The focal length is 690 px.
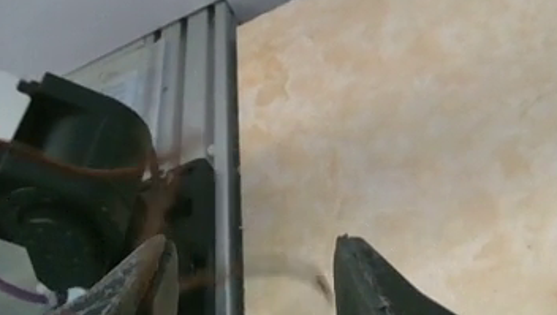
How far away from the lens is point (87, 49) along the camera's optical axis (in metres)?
0.677

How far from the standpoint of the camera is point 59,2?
0.639 meters

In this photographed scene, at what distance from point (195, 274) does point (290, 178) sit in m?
0.088

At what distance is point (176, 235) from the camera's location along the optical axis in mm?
457

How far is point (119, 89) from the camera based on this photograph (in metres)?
0.629

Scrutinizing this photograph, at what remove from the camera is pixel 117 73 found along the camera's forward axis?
644 mm

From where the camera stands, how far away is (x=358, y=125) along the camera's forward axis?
455mm

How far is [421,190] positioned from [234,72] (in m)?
0.232

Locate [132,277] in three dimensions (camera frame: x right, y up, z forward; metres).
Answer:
(-0.024, -0.020, 0.114)

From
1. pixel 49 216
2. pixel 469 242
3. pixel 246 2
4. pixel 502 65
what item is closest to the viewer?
pixel 49 216

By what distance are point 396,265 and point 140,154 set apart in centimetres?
15.0

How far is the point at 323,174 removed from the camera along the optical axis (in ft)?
1.446

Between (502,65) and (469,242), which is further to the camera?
(502,65)

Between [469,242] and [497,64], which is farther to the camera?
[497,64]

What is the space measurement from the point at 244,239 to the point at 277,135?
0.087m

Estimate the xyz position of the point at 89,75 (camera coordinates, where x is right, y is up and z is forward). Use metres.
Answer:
(-0.185, 0.080, 0.668)

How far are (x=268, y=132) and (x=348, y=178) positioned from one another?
0.293ft

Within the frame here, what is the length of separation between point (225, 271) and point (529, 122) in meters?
0.200

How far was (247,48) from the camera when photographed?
0.579 m

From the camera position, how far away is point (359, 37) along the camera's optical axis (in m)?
0.516

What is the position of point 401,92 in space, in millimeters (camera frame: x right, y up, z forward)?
(81, 43, 456)

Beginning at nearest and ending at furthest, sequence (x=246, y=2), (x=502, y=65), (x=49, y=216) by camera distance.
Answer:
(x=49, y=216) → (x=502, y=65) → (x=246, y=2)

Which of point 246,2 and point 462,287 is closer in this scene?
point 462,287
